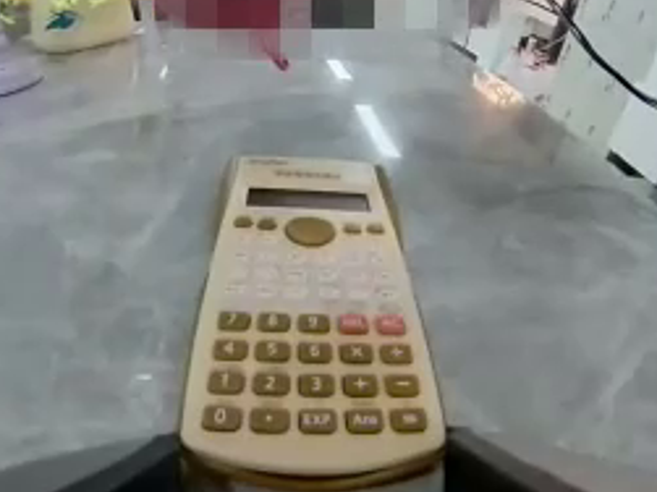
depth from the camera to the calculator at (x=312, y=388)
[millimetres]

103 millimetres.

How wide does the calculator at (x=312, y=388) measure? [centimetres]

7.1 centimetres.

